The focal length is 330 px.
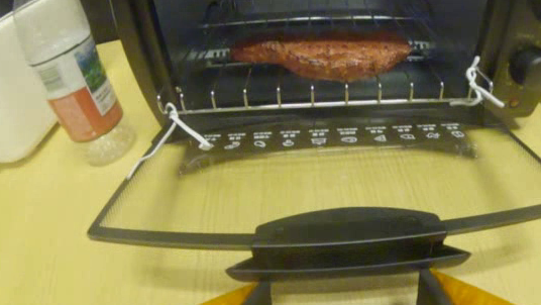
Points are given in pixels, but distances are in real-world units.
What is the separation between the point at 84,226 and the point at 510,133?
15.77 inches

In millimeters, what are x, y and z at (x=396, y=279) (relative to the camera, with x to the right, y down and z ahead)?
(74, 91, 176)

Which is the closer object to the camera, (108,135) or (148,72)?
(148,72)

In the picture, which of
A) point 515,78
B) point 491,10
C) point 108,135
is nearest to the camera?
point 491,10

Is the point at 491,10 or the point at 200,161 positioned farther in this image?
the point at 200,161

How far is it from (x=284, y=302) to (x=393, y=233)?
90 mm

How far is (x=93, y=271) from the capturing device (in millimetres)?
212

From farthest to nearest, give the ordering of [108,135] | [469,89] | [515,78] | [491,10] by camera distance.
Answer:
[108,135] → [469,89] → [515,78] → [491,10]

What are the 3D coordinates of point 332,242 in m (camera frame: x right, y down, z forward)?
(0.026, 0.046, 0.137)

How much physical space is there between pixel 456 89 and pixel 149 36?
0.259 m

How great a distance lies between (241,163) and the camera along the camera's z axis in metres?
0.270

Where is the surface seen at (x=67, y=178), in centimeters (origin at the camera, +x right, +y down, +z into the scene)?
(-21.9, 3.3, 29.5)

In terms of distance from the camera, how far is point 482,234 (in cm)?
18.2

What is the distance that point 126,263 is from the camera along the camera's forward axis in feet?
0.708

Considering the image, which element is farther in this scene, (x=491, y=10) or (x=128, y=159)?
(x=128, y=159)

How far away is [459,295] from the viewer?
0.107m

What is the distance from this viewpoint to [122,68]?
45.5cm

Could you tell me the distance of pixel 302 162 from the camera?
26.2 centimetres

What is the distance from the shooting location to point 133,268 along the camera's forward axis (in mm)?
212

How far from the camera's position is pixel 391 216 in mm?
145

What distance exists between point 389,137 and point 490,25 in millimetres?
136

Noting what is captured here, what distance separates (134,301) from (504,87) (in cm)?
34.4
